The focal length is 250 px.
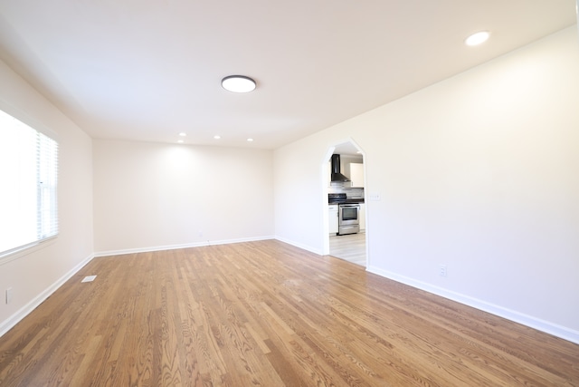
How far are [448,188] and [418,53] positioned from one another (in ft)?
4.87

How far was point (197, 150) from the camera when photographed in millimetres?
6109

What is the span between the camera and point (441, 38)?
81.0 inches

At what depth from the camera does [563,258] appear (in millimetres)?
2039

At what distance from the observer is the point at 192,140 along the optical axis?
5.54m

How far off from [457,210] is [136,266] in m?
4.92

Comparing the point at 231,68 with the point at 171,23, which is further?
the point at 231,68

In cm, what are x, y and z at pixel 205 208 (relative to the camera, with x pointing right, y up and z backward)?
(-209, -38, -620)

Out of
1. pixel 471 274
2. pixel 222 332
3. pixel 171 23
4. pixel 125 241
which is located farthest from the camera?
pixel 125 241

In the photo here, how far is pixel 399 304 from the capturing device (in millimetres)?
2670

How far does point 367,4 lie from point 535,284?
268 cm

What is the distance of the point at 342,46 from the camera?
2150 mm

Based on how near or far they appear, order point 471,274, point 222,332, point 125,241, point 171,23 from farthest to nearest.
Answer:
1. point 125,241
2. point 471,274
3. point 222,332
4. point 171,23

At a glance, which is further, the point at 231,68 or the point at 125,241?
the point at 125,241

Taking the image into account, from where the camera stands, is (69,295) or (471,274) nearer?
(471,274)

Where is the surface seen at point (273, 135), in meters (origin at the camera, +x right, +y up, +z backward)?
(-0.33, 1.22, -5.25)

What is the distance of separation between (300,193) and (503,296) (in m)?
3.88

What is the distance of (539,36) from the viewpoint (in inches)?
82.2

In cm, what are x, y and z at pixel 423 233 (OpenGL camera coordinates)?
(167, -50, -309)

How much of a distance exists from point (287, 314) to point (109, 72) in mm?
2983

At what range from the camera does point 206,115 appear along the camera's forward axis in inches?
152

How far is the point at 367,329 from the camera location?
2.19 m

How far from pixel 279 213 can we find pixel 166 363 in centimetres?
507
